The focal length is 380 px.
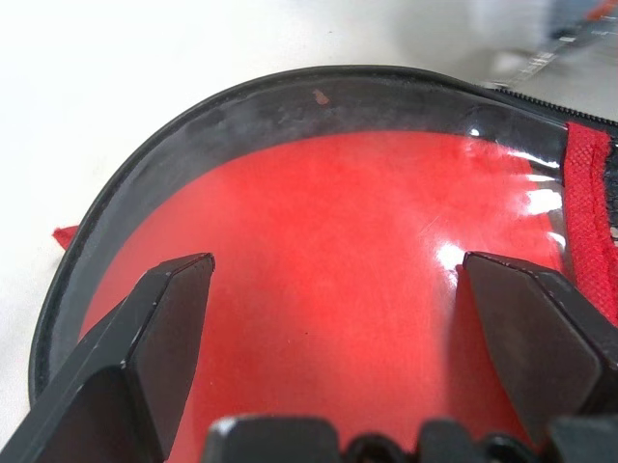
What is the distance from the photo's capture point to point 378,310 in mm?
106

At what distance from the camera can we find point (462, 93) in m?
0.133

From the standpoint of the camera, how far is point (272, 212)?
0.413 ft

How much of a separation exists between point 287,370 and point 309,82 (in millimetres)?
105

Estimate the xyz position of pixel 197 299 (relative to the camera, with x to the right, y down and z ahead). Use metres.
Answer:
(-0.026, 0.016, 0.089)

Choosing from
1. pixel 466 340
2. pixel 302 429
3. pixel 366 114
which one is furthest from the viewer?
pixel 366 114

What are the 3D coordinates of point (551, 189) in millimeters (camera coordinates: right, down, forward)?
(75, -14, 116)

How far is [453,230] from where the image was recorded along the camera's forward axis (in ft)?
0.375

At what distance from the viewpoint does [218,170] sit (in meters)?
0.138

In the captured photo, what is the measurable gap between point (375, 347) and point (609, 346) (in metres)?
0.053

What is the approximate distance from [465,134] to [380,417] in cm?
9.4

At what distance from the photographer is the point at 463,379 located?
9.1 centimetres

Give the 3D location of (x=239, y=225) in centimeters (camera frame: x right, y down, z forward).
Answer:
(-2.3, -0.3, 12.6)

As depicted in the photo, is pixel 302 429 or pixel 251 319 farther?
pixel 251 319

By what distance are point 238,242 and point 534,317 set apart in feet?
0.275

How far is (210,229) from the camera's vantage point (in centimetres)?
12.7

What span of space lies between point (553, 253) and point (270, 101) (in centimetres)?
10.7

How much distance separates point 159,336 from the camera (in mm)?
68

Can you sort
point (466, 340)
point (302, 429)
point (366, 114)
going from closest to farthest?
1. point (302, 429)
2. point (466, 340)
3. point (366, 114)

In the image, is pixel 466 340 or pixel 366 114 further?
pixel 366 114

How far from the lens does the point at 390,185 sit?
124 mm
